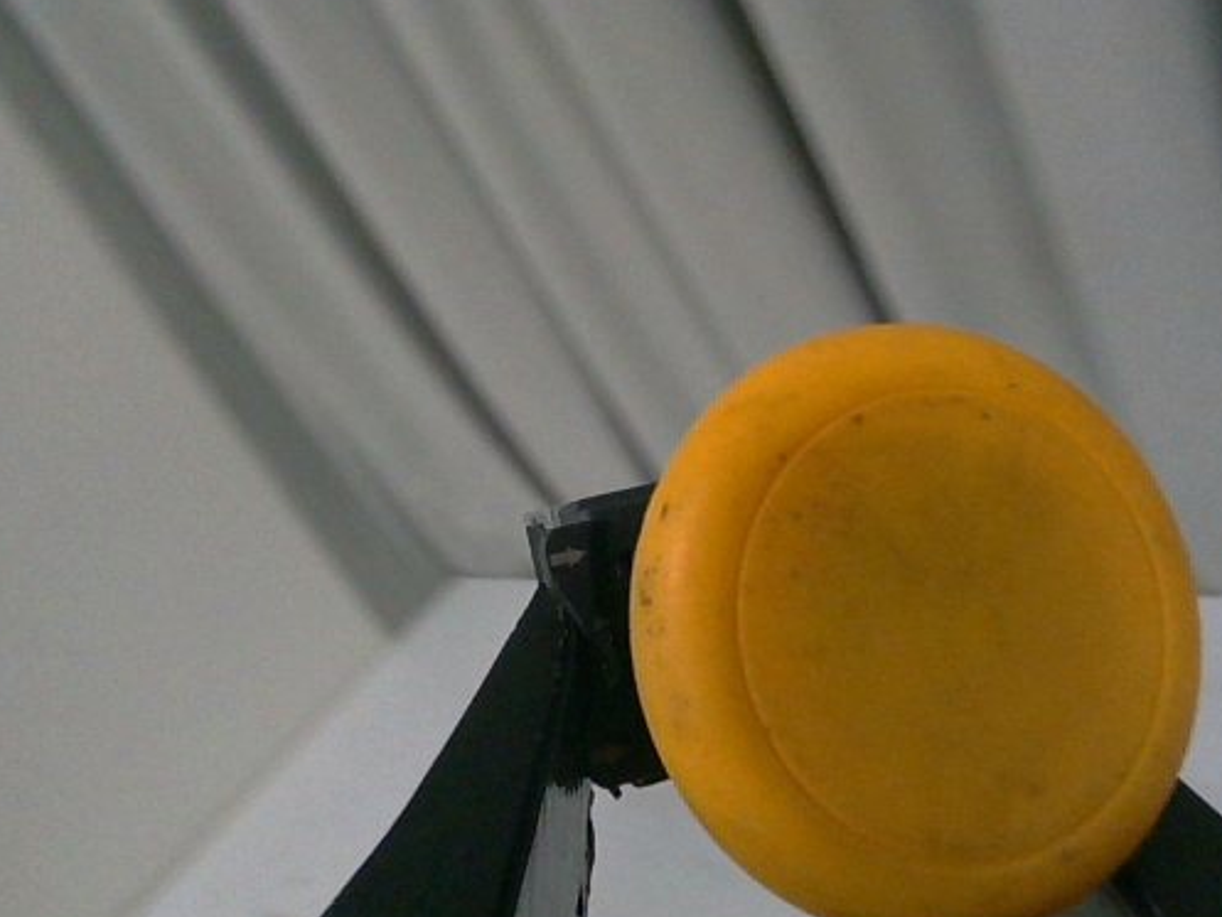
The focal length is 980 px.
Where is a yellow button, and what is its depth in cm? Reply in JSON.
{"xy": [915, 606], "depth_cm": 6.4}
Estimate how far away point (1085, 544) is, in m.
0.065
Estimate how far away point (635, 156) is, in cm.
52.0
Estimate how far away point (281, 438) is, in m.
0.841
